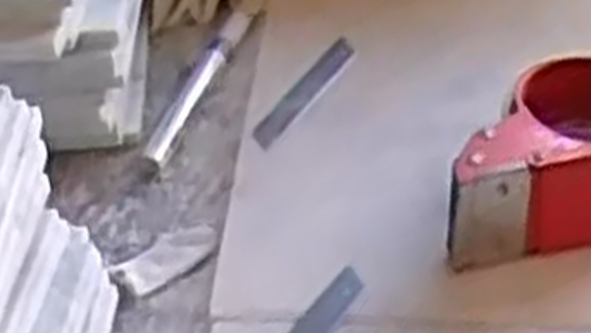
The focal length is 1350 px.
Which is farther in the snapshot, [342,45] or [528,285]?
[342,45]

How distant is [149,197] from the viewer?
2.425 ft

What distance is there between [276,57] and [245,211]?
12.2 cm

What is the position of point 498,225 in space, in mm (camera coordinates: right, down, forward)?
(98, 28, 655)

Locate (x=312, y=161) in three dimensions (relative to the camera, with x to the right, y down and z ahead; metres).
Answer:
(0.009, -0.003, 0.738)

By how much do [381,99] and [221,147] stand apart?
0.096 metres

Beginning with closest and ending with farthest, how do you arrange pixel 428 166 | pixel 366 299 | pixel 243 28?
pixel 366 299, pixel 428 166, pixel 243 28

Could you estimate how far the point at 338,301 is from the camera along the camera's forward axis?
0.658 metres

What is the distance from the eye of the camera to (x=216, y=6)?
83.5 cm

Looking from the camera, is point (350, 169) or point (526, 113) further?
point (350, 169)

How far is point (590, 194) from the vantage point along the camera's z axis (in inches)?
25.63

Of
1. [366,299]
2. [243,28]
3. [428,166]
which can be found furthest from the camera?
[243,28]

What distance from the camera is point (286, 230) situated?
2.308ft

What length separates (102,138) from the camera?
752 mm

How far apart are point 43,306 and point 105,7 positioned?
0.603ft

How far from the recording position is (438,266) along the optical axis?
669mm

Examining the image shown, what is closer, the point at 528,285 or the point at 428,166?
the point at 528,285

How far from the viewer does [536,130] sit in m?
0.647

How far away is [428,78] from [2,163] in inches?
11.43

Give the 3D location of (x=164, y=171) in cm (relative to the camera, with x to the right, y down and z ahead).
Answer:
(-7.3, 0.3, 75.2)

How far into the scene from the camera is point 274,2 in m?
0.833

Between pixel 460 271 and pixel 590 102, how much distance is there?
0.110m

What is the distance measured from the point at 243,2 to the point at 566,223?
0.275 meters
